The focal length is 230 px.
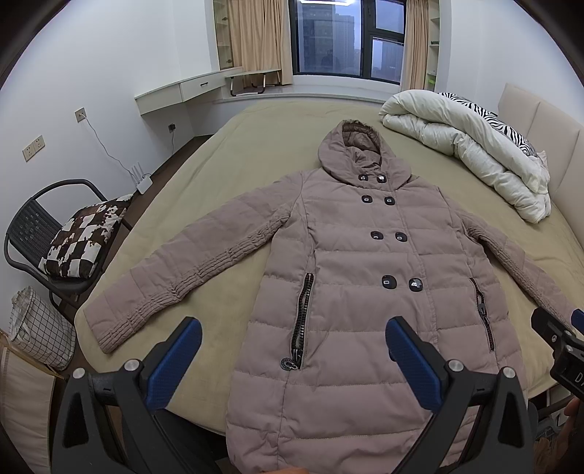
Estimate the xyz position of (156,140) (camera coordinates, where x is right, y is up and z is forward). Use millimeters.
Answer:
(-1304, 1057, 1658)

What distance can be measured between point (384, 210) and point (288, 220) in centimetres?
21.2

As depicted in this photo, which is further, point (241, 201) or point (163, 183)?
point (163, 183)

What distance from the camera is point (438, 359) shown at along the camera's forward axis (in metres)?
0.07

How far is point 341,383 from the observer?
0.23m

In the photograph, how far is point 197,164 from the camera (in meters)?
0.68

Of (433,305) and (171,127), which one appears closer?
(433,305)

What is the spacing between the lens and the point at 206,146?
787 mm

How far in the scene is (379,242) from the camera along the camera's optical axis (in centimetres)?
37.9

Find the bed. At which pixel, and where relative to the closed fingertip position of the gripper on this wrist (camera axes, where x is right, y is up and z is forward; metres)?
(234, 153), offset (-0.204, 0.377, 0.584)

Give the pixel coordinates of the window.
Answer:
(347, 37)

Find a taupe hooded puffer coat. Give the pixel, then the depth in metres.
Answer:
(350, 255), 0.359 metres

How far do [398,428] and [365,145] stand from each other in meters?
0.72

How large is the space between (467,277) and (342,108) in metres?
1.28

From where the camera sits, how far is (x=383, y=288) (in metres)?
0.31

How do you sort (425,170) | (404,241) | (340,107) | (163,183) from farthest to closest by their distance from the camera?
(163,183) → (340,107) → (425,170) → (404,241)

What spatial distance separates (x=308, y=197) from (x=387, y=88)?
2908 millimetres

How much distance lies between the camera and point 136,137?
4.564 ft

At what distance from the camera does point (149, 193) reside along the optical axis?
1584 mm

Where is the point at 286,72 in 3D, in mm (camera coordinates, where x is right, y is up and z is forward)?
(-74, 2302, 2185)
